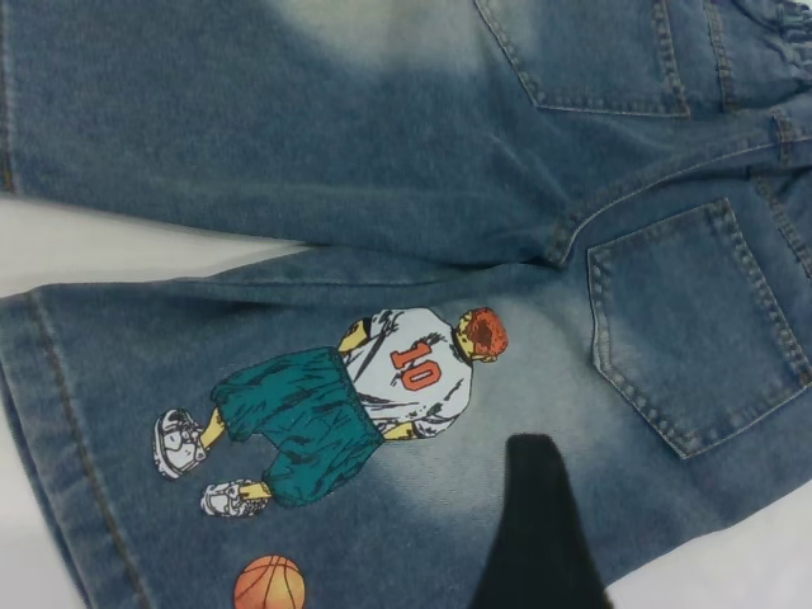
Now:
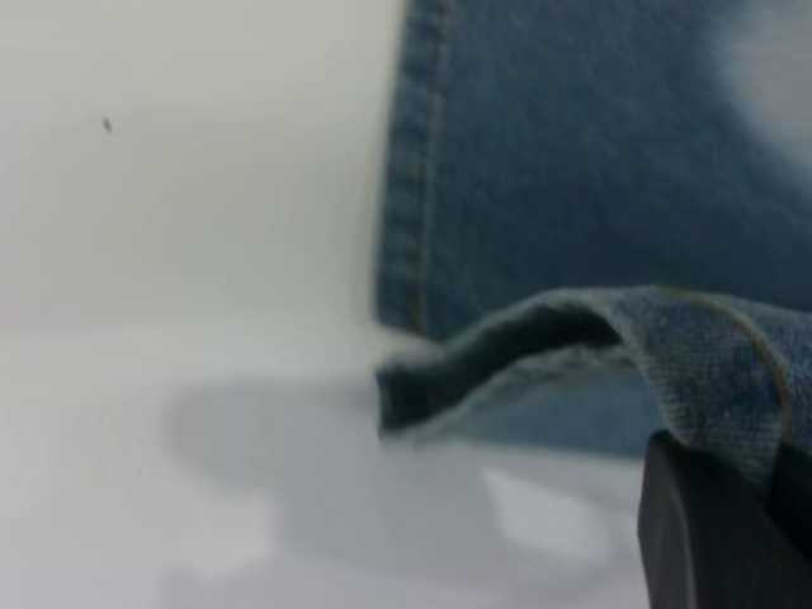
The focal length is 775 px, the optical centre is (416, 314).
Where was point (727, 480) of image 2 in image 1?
on the gripper
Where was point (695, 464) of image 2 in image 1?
on the gripper
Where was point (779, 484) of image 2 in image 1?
on the gripper
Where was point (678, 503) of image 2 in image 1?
on the gripper
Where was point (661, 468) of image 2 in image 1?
on the gripper
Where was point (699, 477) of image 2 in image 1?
on the gripper
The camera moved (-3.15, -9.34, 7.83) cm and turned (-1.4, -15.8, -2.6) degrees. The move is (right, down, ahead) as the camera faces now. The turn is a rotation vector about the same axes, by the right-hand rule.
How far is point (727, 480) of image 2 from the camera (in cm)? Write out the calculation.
Same point in image 1: it moves with the camera, so can't triangulate
Depth by eye ≈ 10.8 cm
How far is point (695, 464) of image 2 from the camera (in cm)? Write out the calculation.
Same point in image 1: it moves with the camera, so can't triangulate
Depth by eye ≈ 11.3 cm
